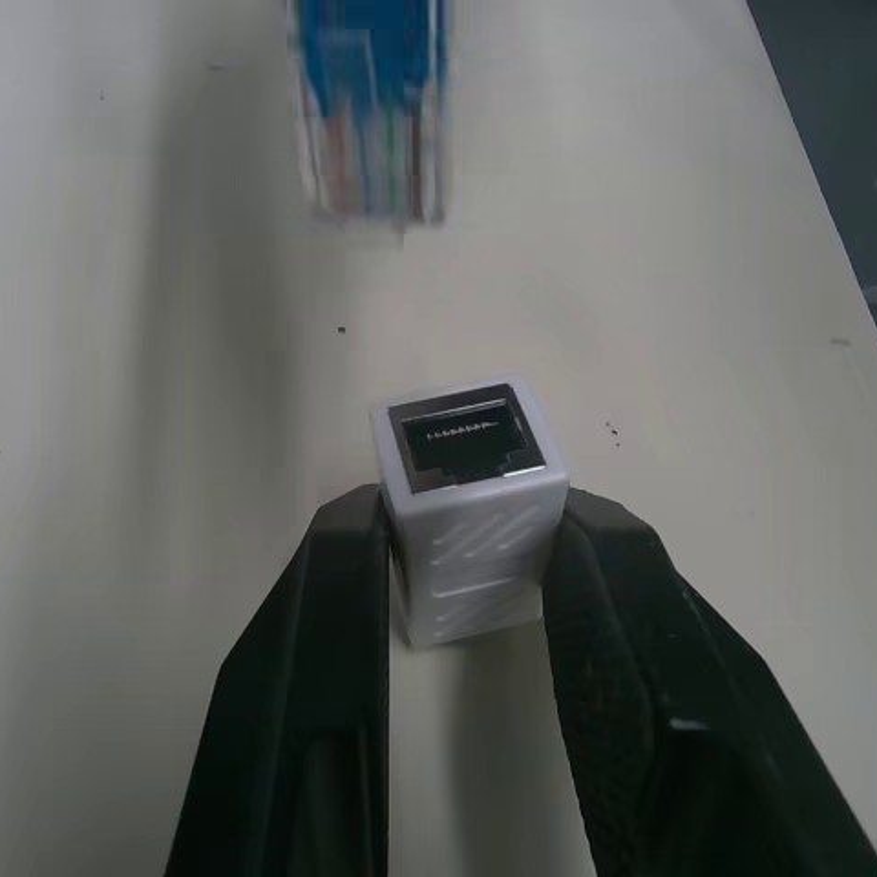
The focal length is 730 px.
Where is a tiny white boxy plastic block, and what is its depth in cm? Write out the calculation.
Pixel: (470, 543)
Endpoints: (391, 523), (566, 495)
Apparent size = sqrt((566 - 391)^2 + (523 - 495)^2) = 177 px
True size ≈ 2.0 cm
Distance from the camera = focal length * true size / apparent size = 730 * 2.0 / 177 = 8.2 cm
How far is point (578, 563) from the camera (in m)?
0.079
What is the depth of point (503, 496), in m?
0.081
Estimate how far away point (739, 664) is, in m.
0.064
